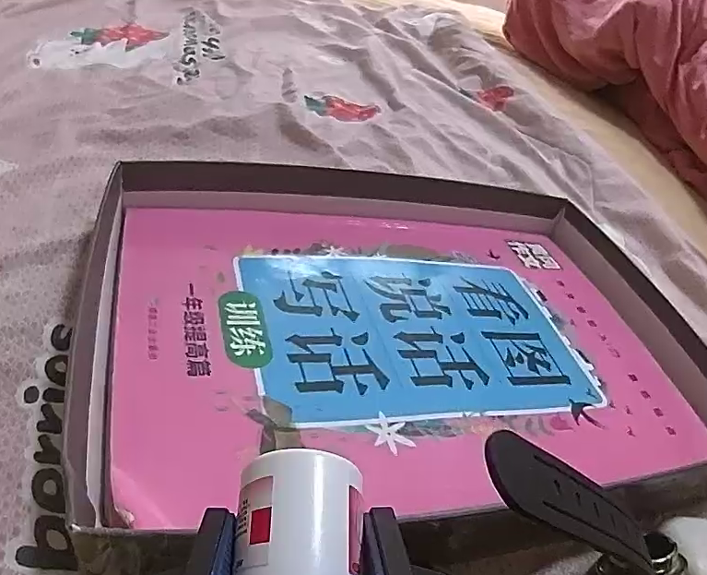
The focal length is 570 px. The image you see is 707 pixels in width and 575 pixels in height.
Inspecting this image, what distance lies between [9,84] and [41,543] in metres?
0.431

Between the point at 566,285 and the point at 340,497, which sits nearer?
the point at 340,497

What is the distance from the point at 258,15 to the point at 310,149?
390mm

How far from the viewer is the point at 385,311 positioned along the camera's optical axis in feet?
0.914

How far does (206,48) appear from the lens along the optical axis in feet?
1.861

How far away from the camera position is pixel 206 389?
0.692ft

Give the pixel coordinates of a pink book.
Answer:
(176, 392)

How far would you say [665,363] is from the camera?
29.6cm

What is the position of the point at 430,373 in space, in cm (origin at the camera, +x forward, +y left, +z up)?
(24.8, -3.4, -3.7)

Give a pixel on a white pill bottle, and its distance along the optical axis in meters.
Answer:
[300,549], 0.094 meters

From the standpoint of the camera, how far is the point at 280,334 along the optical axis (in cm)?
24.8

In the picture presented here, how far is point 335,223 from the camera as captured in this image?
340 millimetres

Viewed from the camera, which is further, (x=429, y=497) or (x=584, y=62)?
(x=584, y=62)

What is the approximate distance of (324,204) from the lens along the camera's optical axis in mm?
344

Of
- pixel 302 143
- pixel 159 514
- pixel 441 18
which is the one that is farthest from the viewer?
pixel 441 18

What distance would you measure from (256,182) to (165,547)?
0.234 m

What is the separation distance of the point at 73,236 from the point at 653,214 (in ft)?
1.546

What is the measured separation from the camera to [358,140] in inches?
18.02

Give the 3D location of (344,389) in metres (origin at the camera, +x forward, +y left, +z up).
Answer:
(0.229, 0.004, -0.041)

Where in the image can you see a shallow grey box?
[107, 263]
